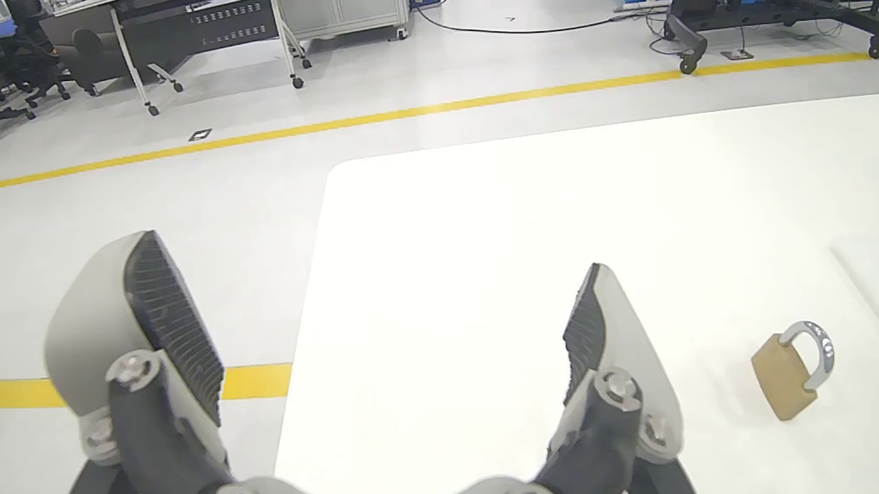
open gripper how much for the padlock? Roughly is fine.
4 centimetres
